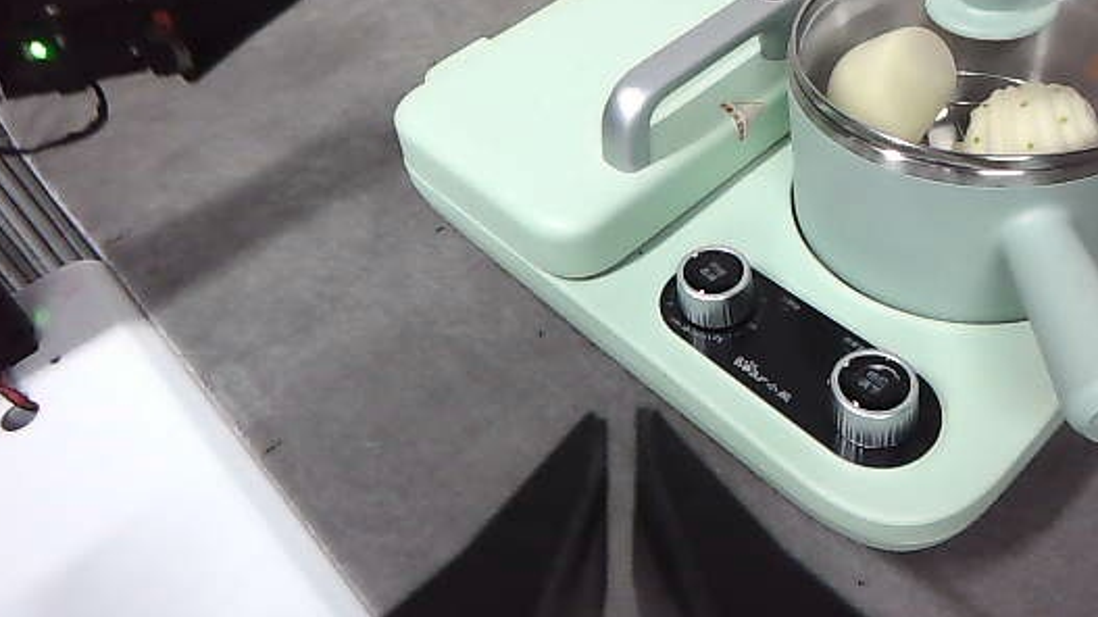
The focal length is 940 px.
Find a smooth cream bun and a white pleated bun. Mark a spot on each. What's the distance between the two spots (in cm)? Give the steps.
Smooth cream bun: at (892, 82), depth ≈ 41.4 cm
White pleated bun: at (1028, 119), depth ≈ 38.0 cm
Gap across the image ≈ 4.8 cm
Depth gap = 41.4 - 38.0 = 3.4 cm
Straight-line distance = √(gap across the image² + depth gap²) = √(4.8² + 3.4²) = 5.9 cm
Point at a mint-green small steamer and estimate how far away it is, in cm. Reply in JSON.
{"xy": [969, 224], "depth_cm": 35.5}
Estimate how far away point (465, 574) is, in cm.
8.2
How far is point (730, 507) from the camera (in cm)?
9.5
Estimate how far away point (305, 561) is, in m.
0.42
